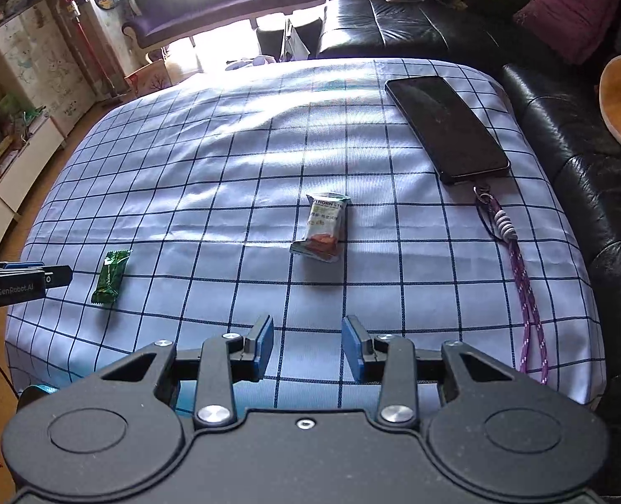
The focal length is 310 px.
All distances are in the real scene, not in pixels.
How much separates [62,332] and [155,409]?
0.928 feet

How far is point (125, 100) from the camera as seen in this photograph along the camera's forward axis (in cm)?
193.0

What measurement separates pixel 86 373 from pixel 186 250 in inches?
5.83

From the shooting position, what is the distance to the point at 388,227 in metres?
0.24

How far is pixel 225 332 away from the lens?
21.4 centimetres

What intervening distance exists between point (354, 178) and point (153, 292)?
0.20 meters

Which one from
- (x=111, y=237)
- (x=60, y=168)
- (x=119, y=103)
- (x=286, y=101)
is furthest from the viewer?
(x=119, y=103)

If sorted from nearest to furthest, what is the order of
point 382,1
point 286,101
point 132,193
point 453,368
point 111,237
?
point 453,368 < point 111,237 < point 132,193 < point 286,101 < point 382,1

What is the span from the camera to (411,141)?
0.28 meters

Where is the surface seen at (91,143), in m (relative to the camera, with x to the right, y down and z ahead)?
(-0.353, -0.175, 0.388)

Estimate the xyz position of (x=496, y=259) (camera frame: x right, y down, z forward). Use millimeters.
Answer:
(143, 6, 209)

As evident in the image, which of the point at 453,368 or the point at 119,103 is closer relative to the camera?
the point at 453,368

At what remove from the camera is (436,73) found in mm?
335

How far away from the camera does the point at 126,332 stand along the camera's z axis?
222mm

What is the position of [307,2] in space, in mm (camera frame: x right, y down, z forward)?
(-20, -1912, 1814)

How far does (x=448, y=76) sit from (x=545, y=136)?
0.61 meters

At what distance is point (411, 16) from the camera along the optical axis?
43.34 inches

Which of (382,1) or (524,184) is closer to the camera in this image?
(524,184)

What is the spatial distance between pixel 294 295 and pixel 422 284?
9.2 centimetres

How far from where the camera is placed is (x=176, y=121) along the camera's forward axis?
1.181 feet

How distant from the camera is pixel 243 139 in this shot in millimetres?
316

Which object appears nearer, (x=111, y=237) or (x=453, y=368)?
(x=453, y=368)

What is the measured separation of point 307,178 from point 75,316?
0.27 m
